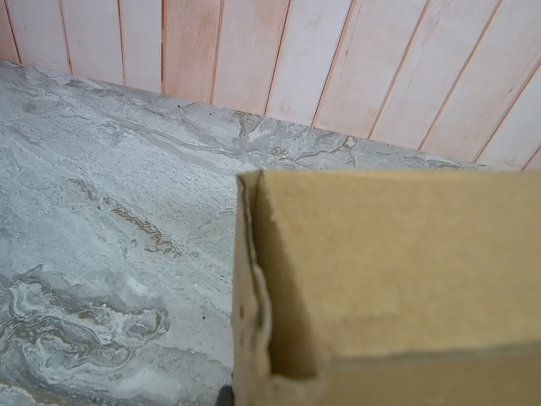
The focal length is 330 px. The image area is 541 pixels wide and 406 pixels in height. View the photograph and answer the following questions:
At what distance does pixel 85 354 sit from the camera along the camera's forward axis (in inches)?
7.26

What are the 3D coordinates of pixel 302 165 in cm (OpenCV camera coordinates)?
(3.3, -3.8, 37.3)

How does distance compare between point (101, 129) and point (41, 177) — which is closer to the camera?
point (41, 177)

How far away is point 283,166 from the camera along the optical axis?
0.36 metres

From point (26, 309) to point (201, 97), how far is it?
31.0 centimetres

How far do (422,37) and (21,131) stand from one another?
1.425ft

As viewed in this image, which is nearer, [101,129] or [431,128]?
[101,129]

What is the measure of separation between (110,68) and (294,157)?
0.851 feet

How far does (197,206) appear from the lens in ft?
0.95

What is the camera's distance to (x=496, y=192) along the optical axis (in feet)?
0.27

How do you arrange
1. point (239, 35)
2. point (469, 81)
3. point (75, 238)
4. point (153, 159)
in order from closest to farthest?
point (75, 238) < point (153, 159) < point (239, 35) < point (469, 81)

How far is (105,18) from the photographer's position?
1.241 feet

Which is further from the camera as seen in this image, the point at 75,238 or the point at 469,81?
the point at 469,81

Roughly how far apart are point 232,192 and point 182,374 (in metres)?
0.16

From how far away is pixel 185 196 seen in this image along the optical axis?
11.65 inches

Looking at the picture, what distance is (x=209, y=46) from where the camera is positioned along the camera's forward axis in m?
0.40

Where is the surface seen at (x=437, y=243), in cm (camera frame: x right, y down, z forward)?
(3.3, 0.8, 6.9)

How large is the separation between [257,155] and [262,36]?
13.2cm

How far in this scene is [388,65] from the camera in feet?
1.33

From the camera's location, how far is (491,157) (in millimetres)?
469

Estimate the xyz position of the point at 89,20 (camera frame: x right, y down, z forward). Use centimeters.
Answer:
(-21.5, -20.2, 38.0)

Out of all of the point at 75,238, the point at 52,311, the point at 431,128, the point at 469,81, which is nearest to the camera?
the point at 52,311
